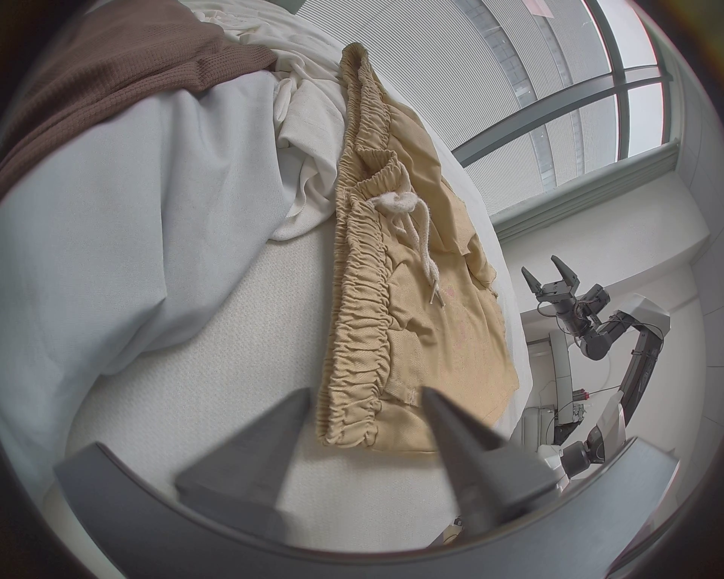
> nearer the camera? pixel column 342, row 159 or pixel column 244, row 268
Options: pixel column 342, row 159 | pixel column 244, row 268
pixel column 244, row 268
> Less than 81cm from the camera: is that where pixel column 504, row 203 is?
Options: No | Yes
No
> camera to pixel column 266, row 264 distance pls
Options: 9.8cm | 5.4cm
9.8cm
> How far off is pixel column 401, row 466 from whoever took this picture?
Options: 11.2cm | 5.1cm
11.2cm
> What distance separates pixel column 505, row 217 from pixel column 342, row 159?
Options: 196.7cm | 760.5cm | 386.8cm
196.7cm
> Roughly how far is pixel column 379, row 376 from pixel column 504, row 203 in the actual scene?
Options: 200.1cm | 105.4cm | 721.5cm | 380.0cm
200.1cm
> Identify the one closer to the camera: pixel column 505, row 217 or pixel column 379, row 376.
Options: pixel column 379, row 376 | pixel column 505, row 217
pixel column 379, row 376
